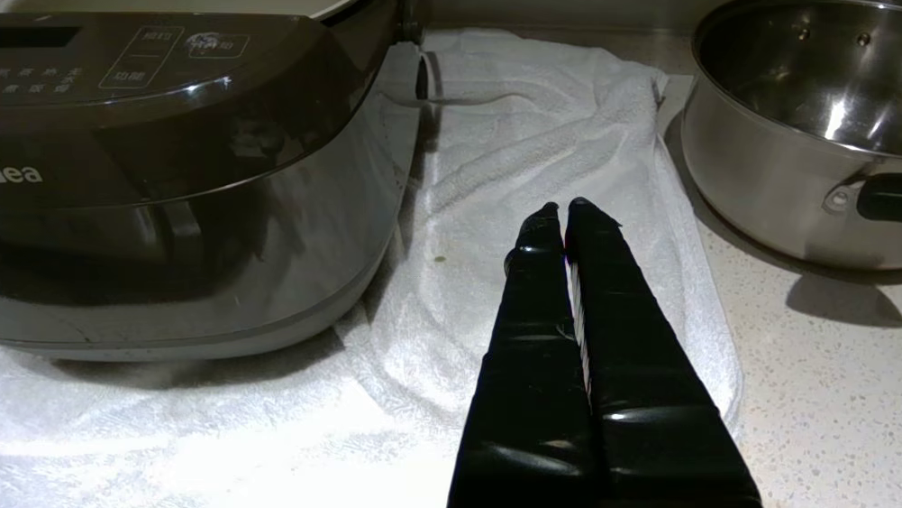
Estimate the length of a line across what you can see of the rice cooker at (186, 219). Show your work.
Real span ~ 17.1 cm
Edges: (186, 12), (186, 357)
Apparent span = 357 - 12 = 345 px
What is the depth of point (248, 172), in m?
0.247
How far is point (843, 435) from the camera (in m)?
0.330
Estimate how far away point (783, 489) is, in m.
0.309
